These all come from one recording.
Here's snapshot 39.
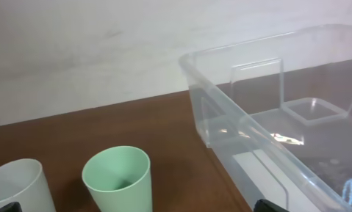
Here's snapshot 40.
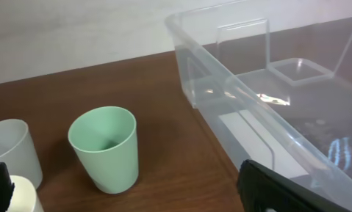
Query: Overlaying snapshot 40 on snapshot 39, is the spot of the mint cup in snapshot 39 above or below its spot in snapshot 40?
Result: Below.
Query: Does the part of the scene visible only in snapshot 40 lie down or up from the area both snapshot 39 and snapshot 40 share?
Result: Down.
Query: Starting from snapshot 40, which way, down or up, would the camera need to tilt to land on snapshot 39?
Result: Up.
